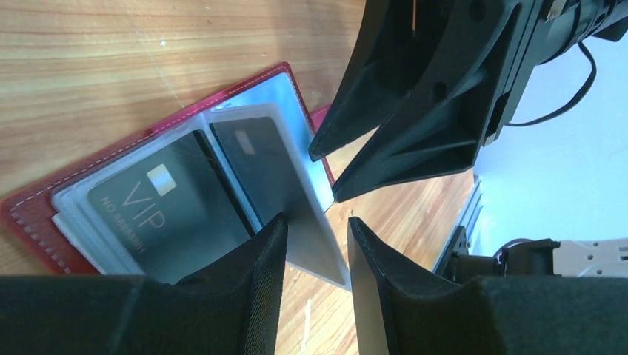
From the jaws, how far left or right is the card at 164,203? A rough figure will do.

0.06 meters to the left

